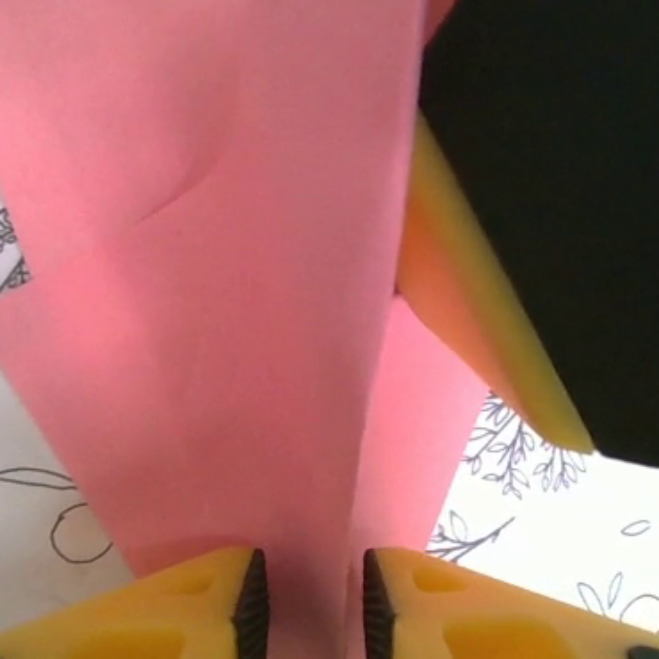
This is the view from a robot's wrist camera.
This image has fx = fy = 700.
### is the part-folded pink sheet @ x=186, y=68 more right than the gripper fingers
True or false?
False.

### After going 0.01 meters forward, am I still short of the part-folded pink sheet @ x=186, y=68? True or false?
True.

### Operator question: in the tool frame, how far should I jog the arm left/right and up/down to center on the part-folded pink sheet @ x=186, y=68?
Left 0.017 meters and up 0.062 meters.

